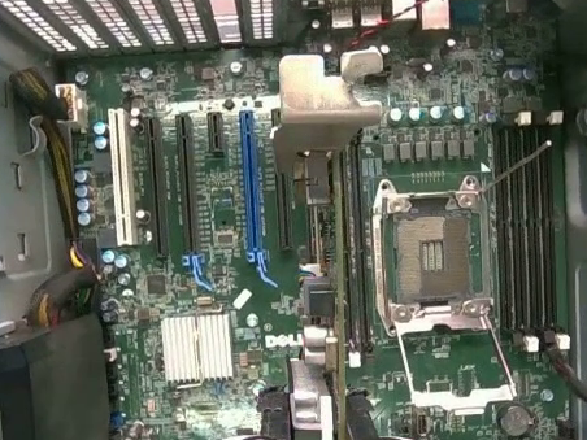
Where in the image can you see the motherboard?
(213,217)

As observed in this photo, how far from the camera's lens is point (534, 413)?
33.6 centimetres

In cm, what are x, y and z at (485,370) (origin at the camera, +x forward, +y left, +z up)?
(33.8, -12.8, -10.1)

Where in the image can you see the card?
[313, 410]

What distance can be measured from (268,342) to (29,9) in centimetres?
23.2

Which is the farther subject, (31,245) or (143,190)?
(143,190)

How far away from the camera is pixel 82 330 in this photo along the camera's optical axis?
282 mm

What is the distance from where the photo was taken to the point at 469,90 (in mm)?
341

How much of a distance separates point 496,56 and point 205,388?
0.290 metres

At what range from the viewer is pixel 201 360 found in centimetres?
32.5

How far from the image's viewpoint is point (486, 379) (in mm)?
337

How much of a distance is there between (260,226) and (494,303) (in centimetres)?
16.2

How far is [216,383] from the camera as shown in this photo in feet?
1.080

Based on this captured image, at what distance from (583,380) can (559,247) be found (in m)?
0.089

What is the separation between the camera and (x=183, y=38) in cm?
31.6

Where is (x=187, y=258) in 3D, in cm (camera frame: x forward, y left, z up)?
(32.1, 6.7, -2.5)

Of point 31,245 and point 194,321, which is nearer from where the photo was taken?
point 31,245

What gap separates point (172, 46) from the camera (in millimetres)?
326

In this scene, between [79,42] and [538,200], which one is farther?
[538,200]
